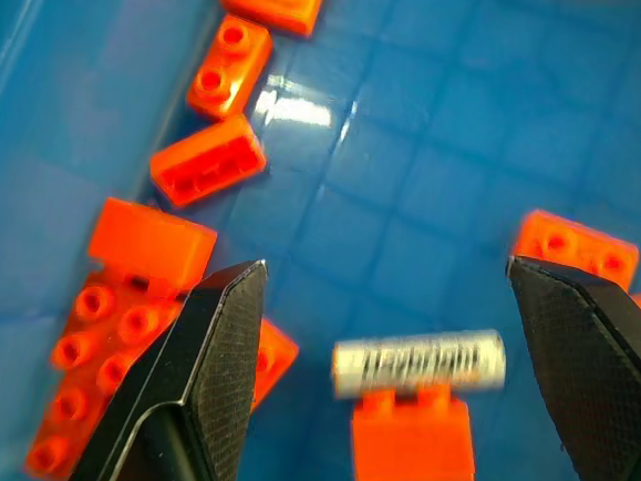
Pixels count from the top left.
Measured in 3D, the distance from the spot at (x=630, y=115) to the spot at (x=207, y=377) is 0.16m.
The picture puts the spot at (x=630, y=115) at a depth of 0.14m.
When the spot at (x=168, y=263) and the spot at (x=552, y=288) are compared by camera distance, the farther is the spot at (x=168, y=263).
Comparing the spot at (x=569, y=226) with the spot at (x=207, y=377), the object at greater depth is the spot at (x=569, y=226).
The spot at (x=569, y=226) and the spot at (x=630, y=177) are 0.03m apart.
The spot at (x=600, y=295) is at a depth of 0.07m.
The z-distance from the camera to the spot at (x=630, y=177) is 0.14m.
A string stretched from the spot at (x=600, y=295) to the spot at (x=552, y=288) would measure 0.01m.
